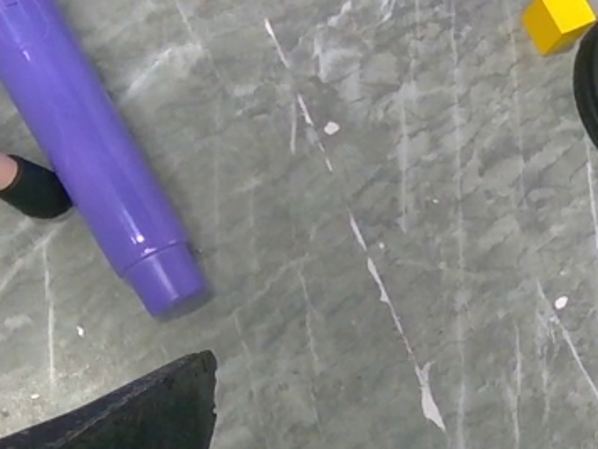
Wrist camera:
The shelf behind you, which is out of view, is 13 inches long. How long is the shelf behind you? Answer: The shelf behind me is 13 inches long.
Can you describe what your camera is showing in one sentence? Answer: A purple cylindrical object, part of a yellow block and part of a round black object are on a scratched grey surface, with dark gripper parts at the left and bottom edges.
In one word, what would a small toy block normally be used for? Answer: Playing
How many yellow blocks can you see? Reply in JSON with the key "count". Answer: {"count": 1}
Work out how far the spot located at <52, 98> is from the yellow cube located at <560, 14>. Reply in plain English. Answer: I'd say 9.5 inches.
